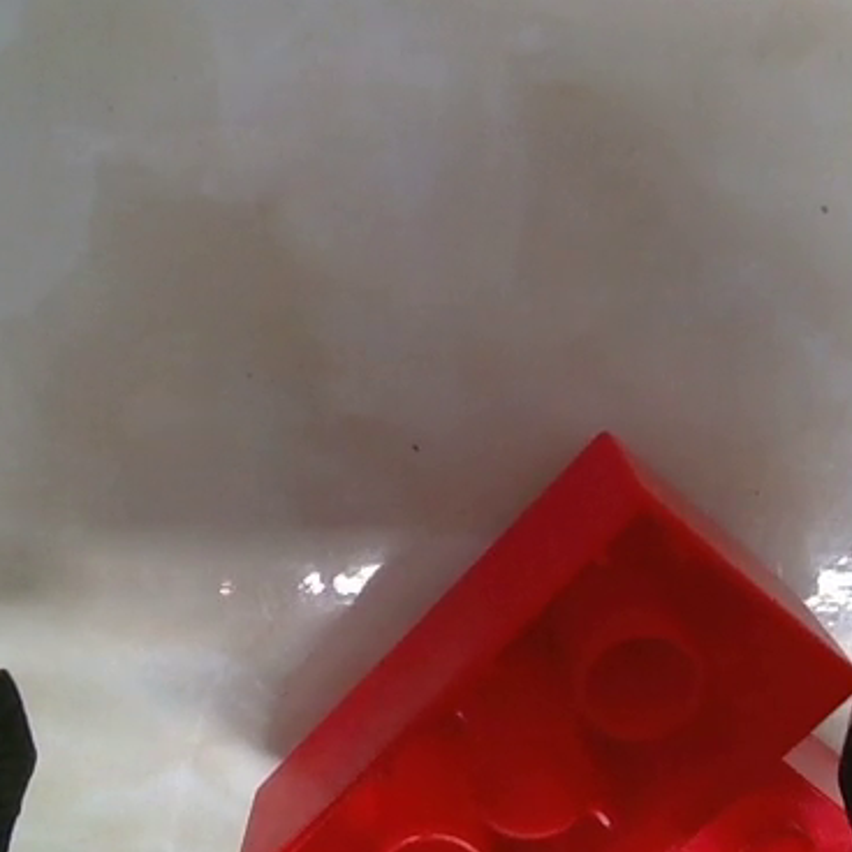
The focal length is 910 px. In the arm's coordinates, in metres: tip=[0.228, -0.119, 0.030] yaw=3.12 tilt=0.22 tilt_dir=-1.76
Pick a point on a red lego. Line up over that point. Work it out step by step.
Red lego: at (617, 674)
Spot straight below the gripper: (432, 713)
Error right in the picture ≈ 0.020 m
Error up in the picture ≈ 0.004 m
Picture right, in the arm's axes = (cos(yaw), sin(yaw)) = (cos(3.12), sin(3.12)) = (-1.000, 0.022)
Picture up, in the arm's axes = (-sin(yaw), cos(yaw)) = (-0.022, -1.000)
Move = error right · picture right + error up · picture up = 0.020 · (-1.000, 0.022) + 0.004 · (-0.022, -1.000) = (-0.020, -0.004) m
Goal = tip + move = (0.228, -0.119) + (-0.020, -0.004) = (0.208, -0.123) m
Distance to move = √((-0.020)² + (-0.004)²) = 0.02040 m
Lined up to begin with (within 0.02 m)? 0.02040 ≥ 0.02, so no
